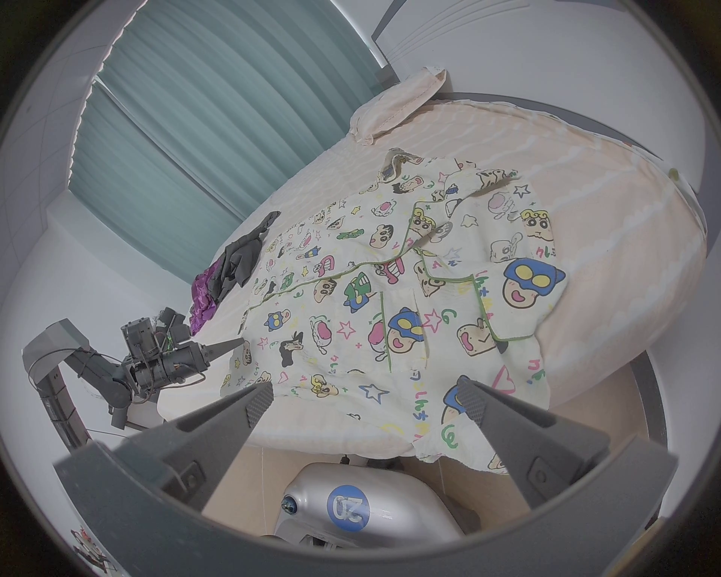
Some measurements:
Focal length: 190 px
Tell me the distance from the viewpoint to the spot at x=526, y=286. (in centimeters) Somewhere near 12 cm.
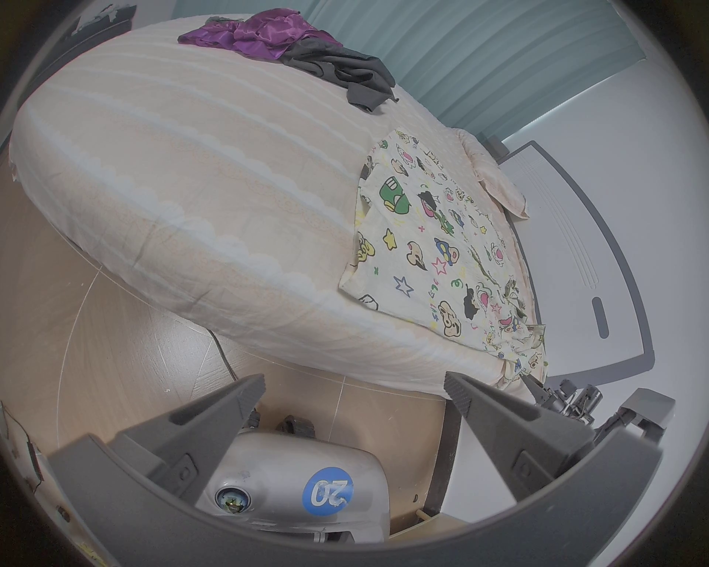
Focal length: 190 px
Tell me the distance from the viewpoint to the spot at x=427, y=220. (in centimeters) Somewhere near 26 cm.
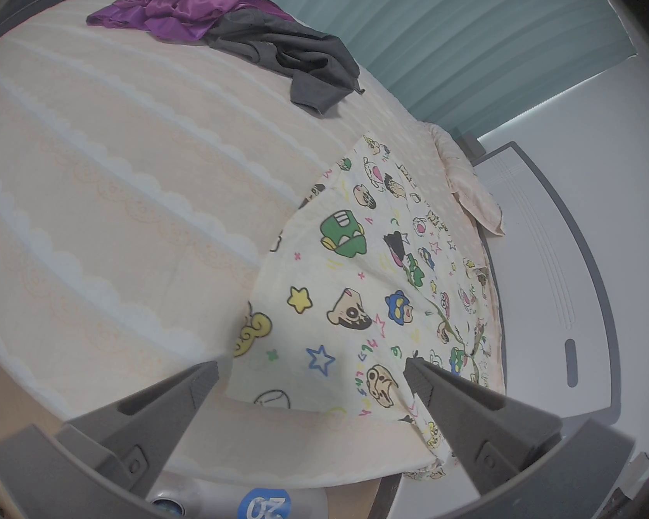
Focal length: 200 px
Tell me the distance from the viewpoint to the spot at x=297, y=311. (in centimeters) Somewhere near 14 cm.
